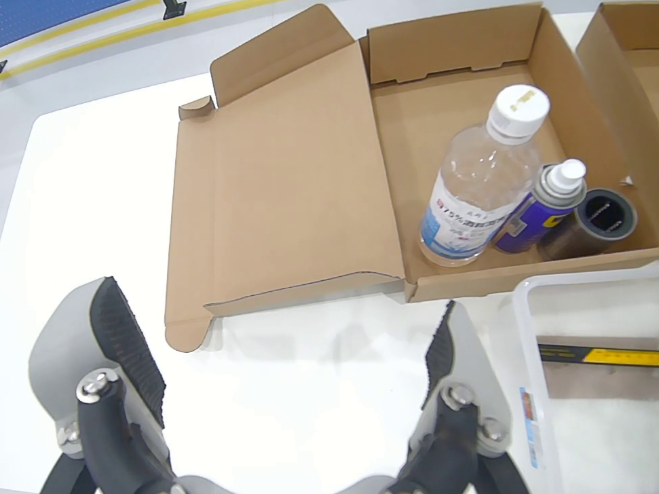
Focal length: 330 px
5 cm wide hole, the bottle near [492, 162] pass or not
no
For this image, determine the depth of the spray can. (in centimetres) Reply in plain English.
The depth of the spray can is 24.6 cm.
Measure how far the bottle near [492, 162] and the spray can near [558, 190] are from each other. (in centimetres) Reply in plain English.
The distance from the bottle near [492, 162] to the spray can near [558, 190] is 8.3 cm.
